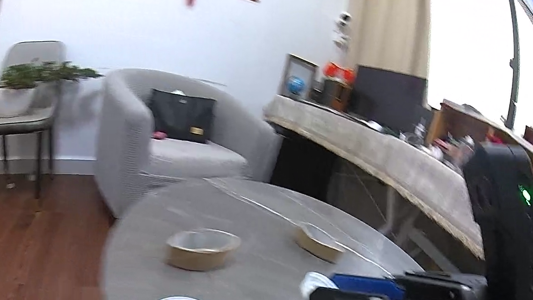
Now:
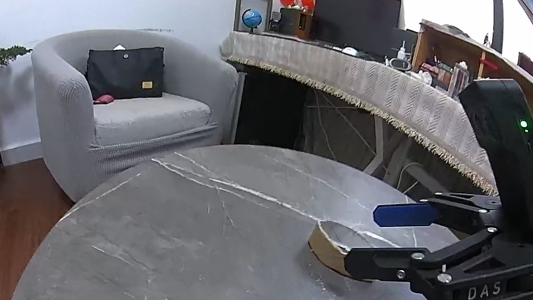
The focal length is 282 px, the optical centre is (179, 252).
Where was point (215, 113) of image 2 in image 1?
[251, 166]
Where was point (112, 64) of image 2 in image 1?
[170, 106]
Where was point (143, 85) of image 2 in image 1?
[193, 130]
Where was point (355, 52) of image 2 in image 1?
[377, 127]
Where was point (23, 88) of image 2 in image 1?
[87, 108]
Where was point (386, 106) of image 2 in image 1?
[396, 176]
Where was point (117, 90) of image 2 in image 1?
[170, 129]
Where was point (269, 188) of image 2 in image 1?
[276, 208]
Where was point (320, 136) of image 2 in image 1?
[342, 201]
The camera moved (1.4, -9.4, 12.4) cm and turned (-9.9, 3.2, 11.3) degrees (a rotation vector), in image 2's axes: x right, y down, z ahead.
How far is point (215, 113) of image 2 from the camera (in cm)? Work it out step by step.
In image 1: (251, 166)
Lens distortion: too large to triangulate
Depth by eye ≈ 100.2 cm
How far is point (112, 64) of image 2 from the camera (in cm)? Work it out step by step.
In image 1: (170, 106)
Lens distortion: too large to triangulate
Depth by eye ≈ 93.1 cm
